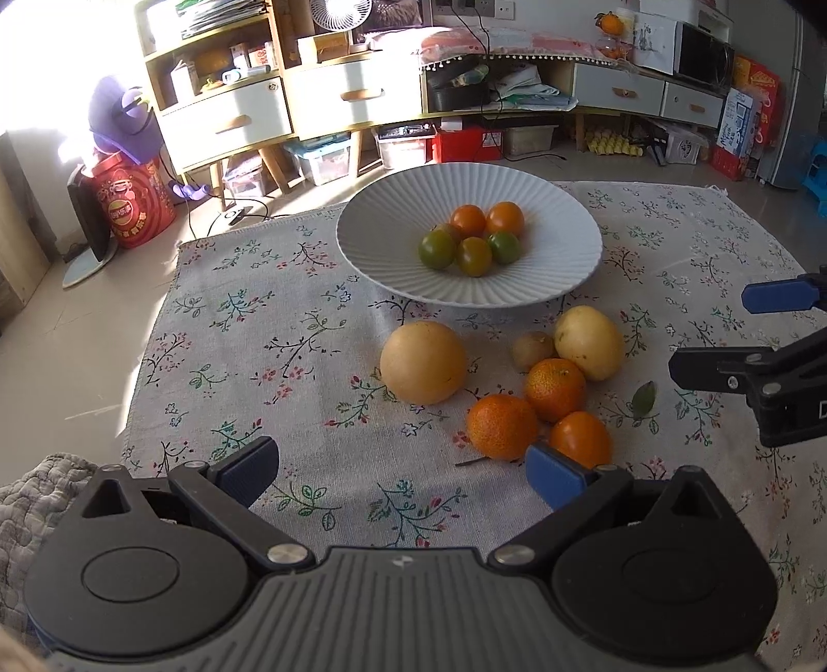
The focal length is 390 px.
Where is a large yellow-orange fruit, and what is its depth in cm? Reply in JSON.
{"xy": [423, 368], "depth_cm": 20.8}
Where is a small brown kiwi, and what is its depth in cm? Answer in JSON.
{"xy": [533, 350], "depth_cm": 22.3}
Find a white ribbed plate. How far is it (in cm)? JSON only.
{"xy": [383, 228], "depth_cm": 30.9}
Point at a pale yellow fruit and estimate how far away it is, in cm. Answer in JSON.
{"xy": [590, 342], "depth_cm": 20.3}
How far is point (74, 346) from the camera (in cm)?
79.4
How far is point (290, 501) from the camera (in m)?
0.186
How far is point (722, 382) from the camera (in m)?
0.112
